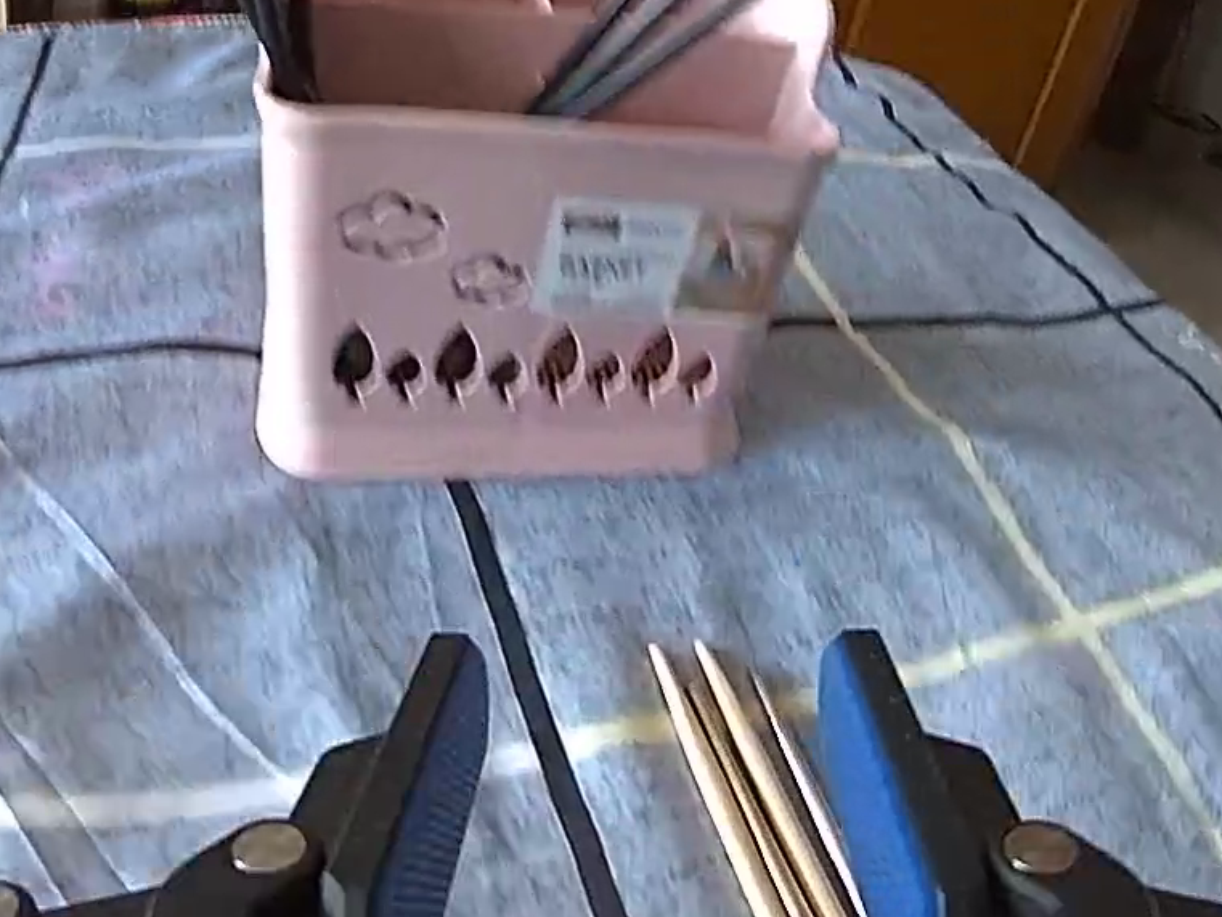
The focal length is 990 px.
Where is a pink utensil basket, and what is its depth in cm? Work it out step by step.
Pixel: (496, 289)
Endpoints: (262, 185), (818, 183)
Span in the image = sqrt((818 - 262)**2 + (185 - 183)**2) = 556 px
True span ~ 13.7 cm
Distance = focal length * true span / span in the image = 990 * 13.7 / 556 = 24.4 cm
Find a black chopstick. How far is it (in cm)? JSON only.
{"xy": [622, 71], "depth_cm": 21.6}
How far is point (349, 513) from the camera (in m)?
0.26
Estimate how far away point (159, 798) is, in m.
0.18
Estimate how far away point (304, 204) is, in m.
0.22
